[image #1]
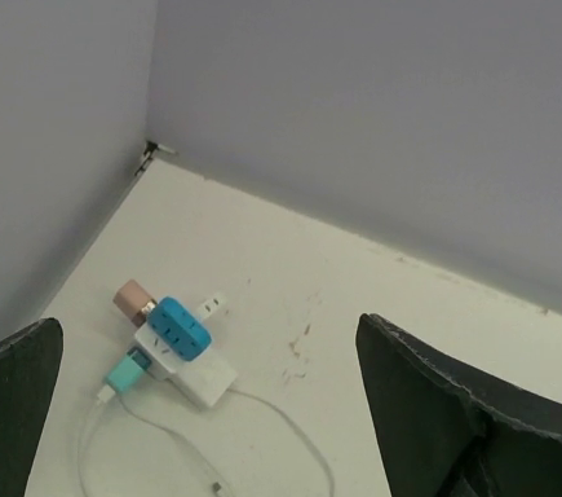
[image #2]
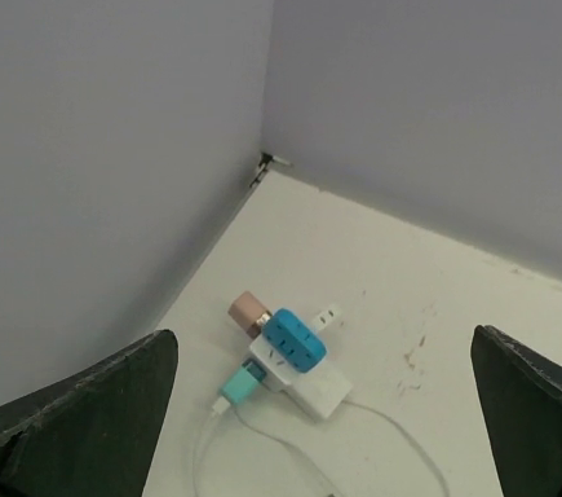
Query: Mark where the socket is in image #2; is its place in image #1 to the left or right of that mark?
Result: left
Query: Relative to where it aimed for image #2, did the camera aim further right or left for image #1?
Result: right
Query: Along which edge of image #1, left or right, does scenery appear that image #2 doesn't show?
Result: right
